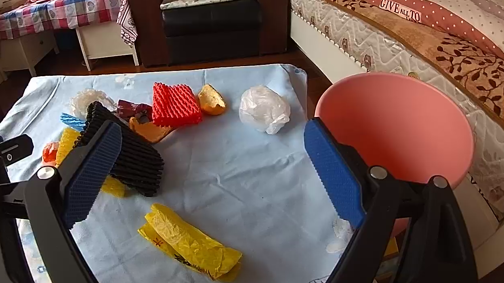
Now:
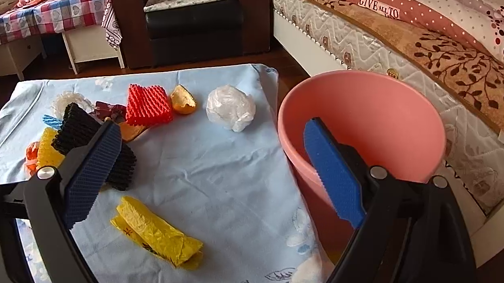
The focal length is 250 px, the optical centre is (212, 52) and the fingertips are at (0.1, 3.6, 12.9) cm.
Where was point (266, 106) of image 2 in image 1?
[299, 108]
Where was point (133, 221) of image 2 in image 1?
[165, 231]
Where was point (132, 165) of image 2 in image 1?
[160, 168]
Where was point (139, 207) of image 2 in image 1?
[171, 216]
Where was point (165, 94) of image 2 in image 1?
[192, 93]
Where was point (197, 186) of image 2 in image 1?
[231, 191]
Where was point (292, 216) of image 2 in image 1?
[332, 222]
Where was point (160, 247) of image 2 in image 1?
[197, 260]
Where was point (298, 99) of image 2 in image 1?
[331, 101]
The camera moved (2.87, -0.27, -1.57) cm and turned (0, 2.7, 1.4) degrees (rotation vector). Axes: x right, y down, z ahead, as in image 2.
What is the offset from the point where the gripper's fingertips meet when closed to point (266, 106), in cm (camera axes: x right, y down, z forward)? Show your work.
Match in image 1: (299, 108)
Lens distortion: too large to triangulate
Depth by eye ≈ 33.3 cm
Right of the camera ≈ 7.4 cm
Down from the camera ≈ 7.4 cm
From the fingertips = (right, down, depth) - fingertips = (7.4, 7.4, 33.3) - (0.1, 3.6, 12.9) = (7.3, 3.8, 20.4) cm
Would closing now pinch that exact spot? no
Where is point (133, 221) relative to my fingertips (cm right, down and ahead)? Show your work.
Match in image 1: (165, 231)
Lens distortion: too large to triangulate
Depth by eye ≈ 18.0 cm
Right of the camera ≈ -7.2 cm
Down from the camera ≈ 15.3 cm
From the fingertips = (right, down, depth) - fingertips = (-7.2, 15.3, 18.0) - (0.1, 3.6, 12.9) = (-7.3, 11.7, 5.1) cm
Would closing now pinch that exact spot? no
